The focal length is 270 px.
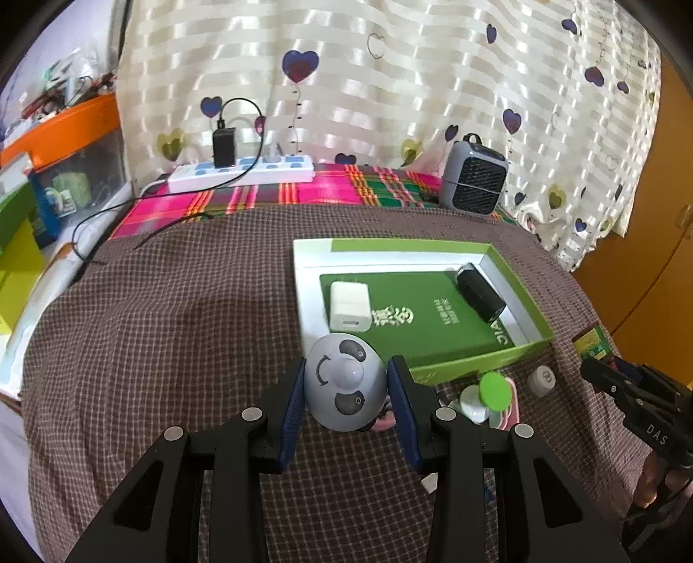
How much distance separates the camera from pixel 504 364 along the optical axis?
8.17 inches

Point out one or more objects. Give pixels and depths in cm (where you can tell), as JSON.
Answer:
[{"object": "open green box", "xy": [518, 276]}, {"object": "black block", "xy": [479, 292], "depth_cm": 24.8}, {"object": "white charger", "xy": [349, 305], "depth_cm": 21.3}, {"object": "small white jar", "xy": [540, 382], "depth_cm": 18.6}]

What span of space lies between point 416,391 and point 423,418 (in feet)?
0.046

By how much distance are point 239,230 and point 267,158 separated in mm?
195

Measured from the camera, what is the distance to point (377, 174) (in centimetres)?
49.1

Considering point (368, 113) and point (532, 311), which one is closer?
point (532, 311)

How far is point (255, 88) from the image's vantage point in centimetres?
34.8

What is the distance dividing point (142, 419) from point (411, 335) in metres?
0.230

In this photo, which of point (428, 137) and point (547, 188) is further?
point (547, 188)

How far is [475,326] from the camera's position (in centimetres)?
24.3

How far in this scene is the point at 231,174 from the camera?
1.218ft

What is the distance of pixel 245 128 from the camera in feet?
1.347

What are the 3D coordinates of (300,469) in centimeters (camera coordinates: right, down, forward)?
(-2.8, 11.1, 14.1)

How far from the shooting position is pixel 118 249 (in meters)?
0.242

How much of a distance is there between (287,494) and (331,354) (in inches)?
4.14

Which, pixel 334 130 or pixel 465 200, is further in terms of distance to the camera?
pixel 334 130

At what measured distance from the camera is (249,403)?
6.48 inches

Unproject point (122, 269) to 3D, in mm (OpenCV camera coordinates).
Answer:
(-227, -26, 200)
